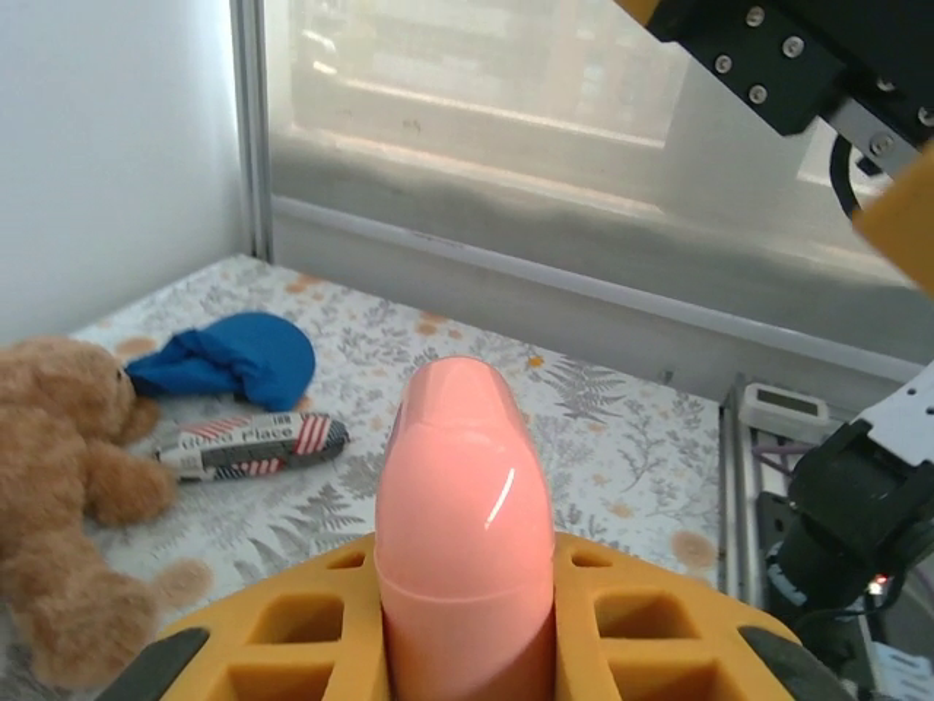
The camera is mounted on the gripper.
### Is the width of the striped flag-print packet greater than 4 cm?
Yes

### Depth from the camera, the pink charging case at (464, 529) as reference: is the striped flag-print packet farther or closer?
farther

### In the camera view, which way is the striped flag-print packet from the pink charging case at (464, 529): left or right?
left

